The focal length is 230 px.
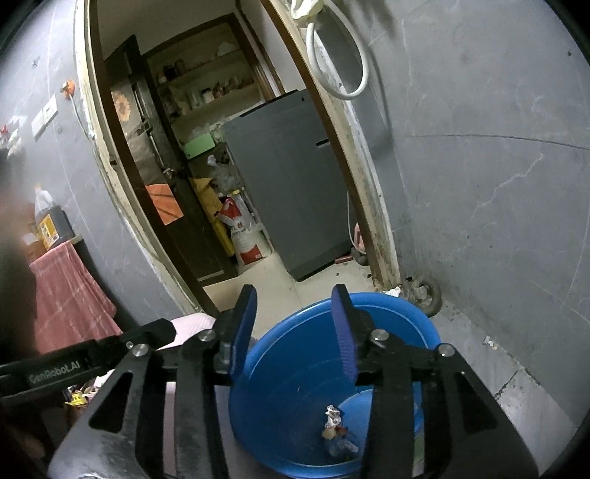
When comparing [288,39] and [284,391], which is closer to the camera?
[284,391]

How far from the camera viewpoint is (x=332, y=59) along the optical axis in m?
0.510

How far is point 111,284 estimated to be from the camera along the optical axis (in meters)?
0.594

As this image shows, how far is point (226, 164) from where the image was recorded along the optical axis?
1.487 m

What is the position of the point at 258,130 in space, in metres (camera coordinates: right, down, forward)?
(-0.154, -0.466, 0.889)

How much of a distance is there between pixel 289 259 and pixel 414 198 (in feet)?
2.185

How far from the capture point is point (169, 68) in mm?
1338

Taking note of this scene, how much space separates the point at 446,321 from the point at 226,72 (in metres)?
2.181

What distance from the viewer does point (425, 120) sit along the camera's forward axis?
435 millimetres

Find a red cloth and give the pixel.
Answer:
(69,296)

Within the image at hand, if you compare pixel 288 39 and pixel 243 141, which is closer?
pixel 288 39

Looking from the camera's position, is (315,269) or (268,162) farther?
(315,269)

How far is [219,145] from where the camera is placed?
1.462 meters

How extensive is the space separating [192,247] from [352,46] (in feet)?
4.724

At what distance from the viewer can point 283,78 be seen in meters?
1.337

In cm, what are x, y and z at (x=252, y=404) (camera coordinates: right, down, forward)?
(-5.9, 23.4, 25.7)

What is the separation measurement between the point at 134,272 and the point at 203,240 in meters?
0.835

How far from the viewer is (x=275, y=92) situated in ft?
5.044

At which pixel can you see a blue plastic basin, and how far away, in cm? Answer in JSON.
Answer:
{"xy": [425, 326], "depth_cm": 21.8}
